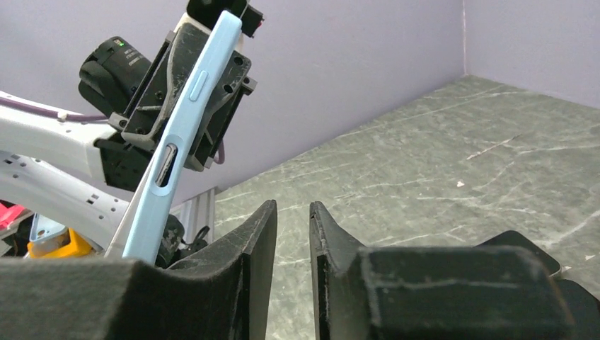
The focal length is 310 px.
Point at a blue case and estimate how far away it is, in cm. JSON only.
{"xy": [142, 244], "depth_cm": 12.0}
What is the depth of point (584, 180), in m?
0.406
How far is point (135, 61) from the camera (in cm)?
28.7
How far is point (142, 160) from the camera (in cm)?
32.0
